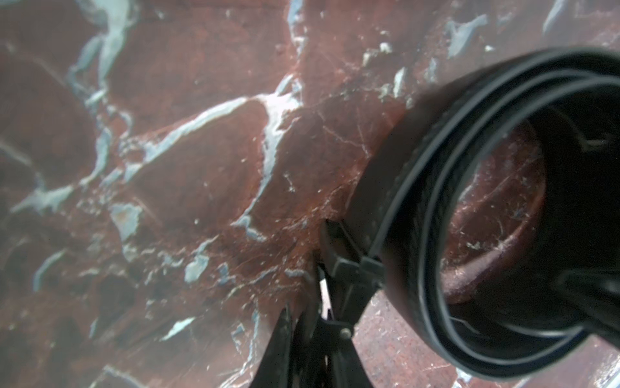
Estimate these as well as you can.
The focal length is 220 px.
the spot at pixel column 293, row 37 depth estimate = 0.09 metres
the spot at pixel column 489, row 287/the spot at pixel column 445, row 64 farther from lens = the spot at pixel column 489, row 287
depth reading for the spot at pixel column 339, row 207 = 0.10 metres
the spot at pixel column 178, row 252 observed depth = 0.09 metres
the spot at pixel column 540, row 364 camera depth = 0.10 metres
real distance the spot at pixel column 178, row 252 to the spot at pixel column 293, row 37 = 0.09 metres
depth of the spot at pixel column 509, row 273 = 0.13 metres
